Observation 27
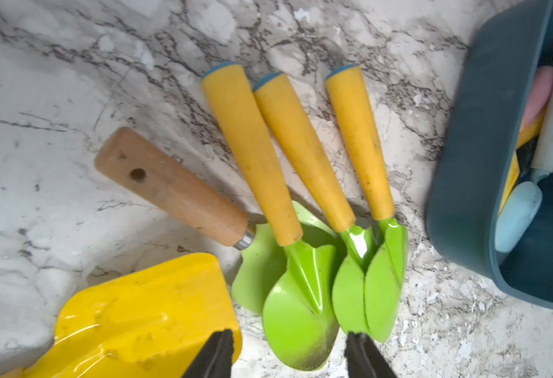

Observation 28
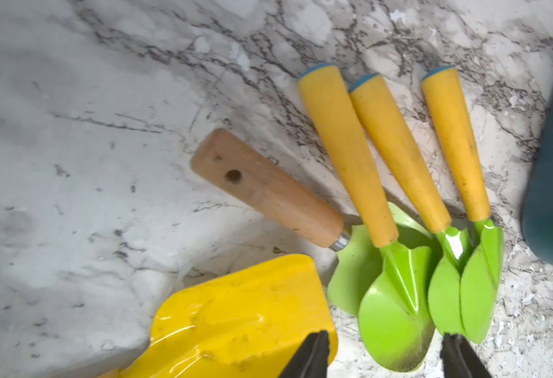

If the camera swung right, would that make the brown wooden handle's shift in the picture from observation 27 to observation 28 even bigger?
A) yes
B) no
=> B
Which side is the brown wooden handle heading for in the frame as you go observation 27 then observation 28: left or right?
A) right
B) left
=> A
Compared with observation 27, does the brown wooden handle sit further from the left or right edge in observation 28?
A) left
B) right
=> A
